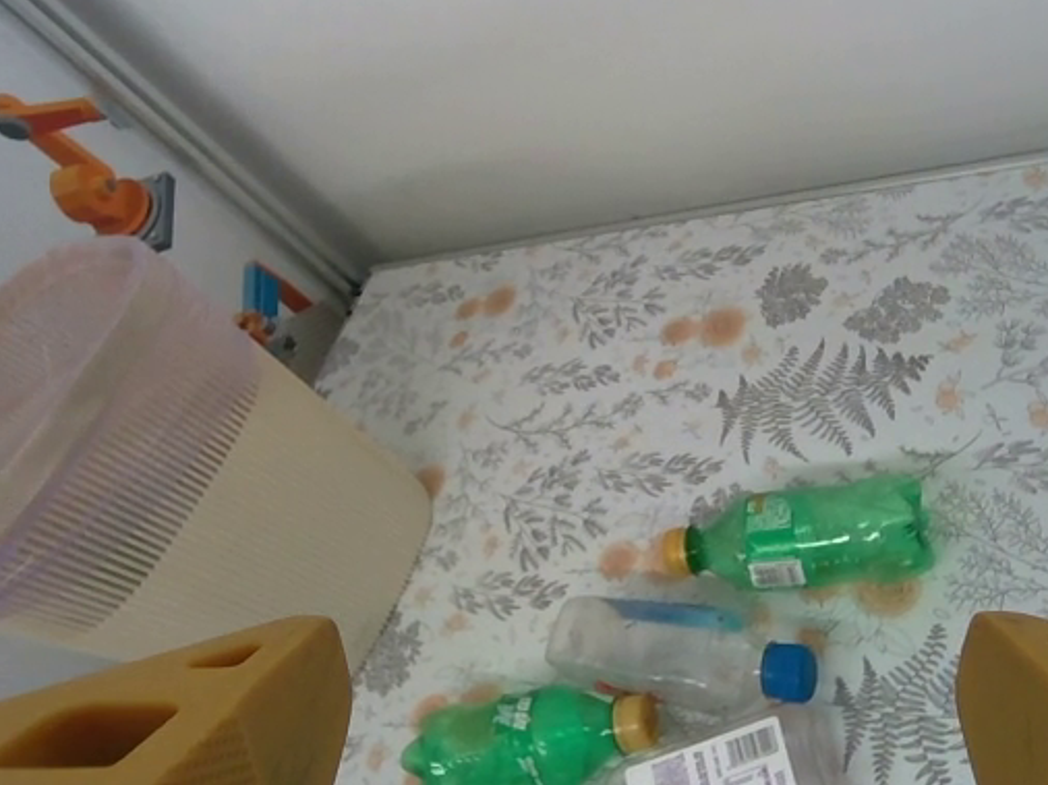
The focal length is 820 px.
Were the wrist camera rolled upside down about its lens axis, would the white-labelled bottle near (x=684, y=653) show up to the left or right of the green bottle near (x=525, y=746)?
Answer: left
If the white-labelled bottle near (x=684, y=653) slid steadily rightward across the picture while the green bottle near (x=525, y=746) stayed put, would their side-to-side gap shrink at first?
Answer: no
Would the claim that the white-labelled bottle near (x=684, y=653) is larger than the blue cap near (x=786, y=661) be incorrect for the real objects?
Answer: no
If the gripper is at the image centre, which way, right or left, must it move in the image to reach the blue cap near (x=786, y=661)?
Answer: right
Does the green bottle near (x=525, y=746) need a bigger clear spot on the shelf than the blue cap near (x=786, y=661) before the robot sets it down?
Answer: yes
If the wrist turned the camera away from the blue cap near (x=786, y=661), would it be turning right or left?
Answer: left
